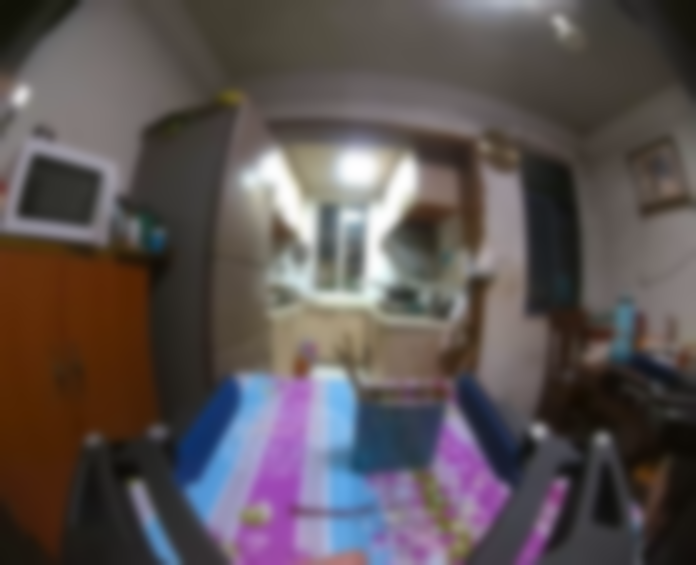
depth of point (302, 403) 63.0cm
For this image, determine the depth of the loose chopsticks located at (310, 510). 27.6cm
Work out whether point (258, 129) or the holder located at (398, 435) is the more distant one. point (258, 129)
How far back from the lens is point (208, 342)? 87.9cm
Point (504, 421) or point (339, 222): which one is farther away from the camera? point (339, 222)
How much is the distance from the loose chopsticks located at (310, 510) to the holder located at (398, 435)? 17.4cm
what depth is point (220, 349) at 92.4cm
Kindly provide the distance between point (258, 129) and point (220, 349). 99.0cm
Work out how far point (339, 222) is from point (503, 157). 263.1cm
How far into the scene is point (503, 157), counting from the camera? 150.8cm
